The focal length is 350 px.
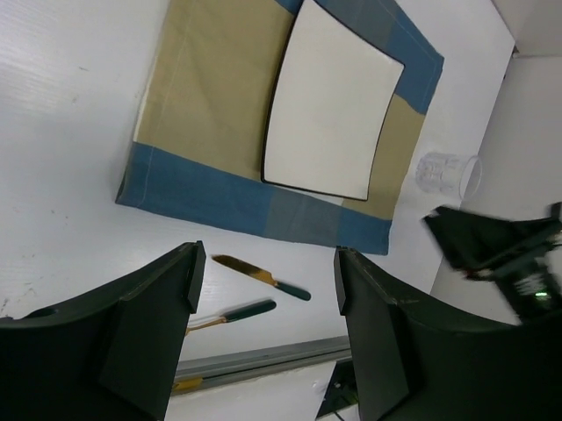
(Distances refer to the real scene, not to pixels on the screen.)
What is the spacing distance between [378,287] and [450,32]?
66.8 centimetres

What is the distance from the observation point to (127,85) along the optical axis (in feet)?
1.01

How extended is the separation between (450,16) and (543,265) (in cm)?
45.0

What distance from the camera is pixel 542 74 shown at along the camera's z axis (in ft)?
2.60

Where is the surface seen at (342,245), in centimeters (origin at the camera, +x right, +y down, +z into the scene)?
(9.6, 5.0, 54.4)

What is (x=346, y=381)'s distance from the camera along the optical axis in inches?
26.61

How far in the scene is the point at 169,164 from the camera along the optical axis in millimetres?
345

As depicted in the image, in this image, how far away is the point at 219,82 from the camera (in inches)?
14.08

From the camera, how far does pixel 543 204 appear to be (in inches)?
29.79

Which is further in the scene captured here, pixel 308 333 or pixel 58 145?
pixel 308 333

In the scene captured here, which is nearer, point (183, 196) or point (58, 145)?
point (58, 145)

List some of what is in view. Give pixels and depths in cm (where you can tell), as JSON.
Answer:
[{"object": "placemat", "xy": [202, 87], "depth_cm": 34.7}, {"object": "clear glass", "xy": [448, 174]}]

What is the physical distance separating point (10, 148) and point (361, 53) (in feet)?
1.36

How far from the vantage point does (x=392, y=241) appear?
2.189 ft

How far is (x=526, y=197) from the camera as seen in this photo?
0.78 m

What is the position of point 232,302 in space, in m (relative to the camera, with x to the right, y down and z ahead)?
(-0.064, 0.116, 0.454)

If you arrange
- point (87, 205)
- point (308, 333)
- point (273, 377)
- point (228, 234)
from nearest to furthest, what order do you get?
point (87, 205)
point (228, 234)
point (273, 377)
point (308, 333)

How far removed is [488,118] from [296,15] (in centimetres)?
61.4
